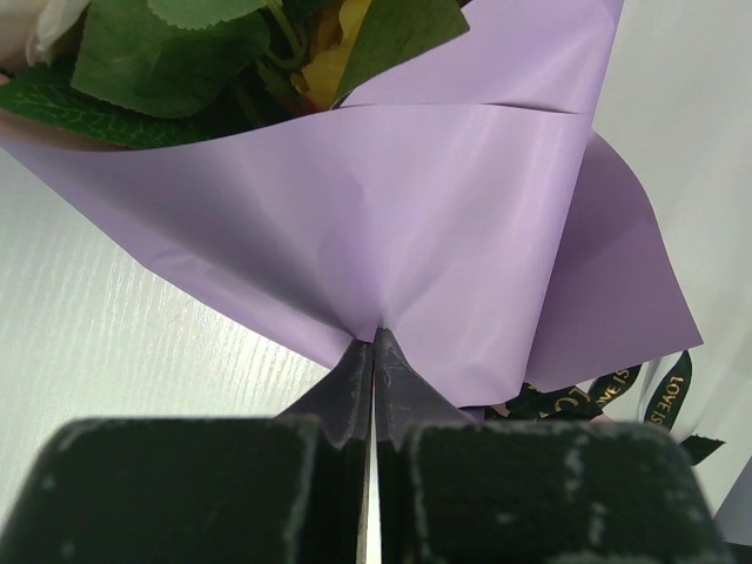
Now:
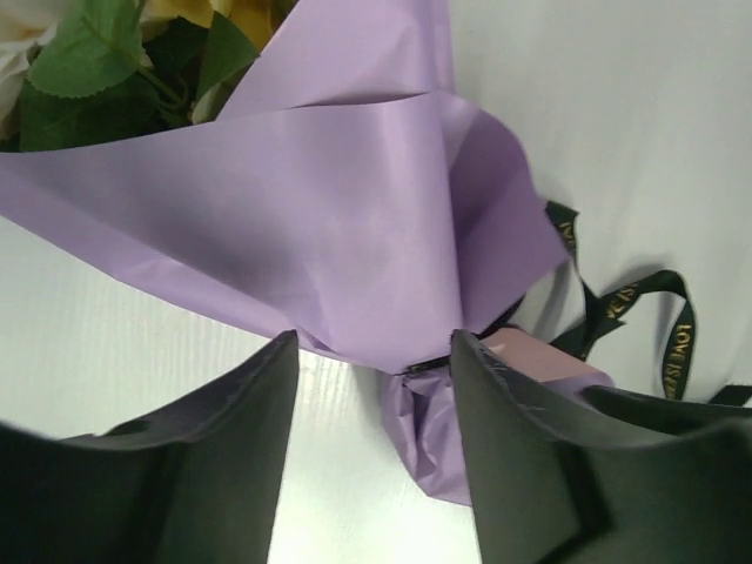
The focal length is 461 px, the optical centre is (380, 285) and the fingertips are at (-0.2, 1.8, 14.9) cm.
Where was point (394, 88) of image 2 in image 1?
[557, 101]
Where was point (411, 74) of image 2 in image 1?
[579, 89]
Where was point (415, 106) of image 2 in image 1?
[576, 126]
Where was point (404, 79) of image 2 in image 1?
[571, 92]
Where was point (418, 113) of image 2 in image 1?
[576, 134]
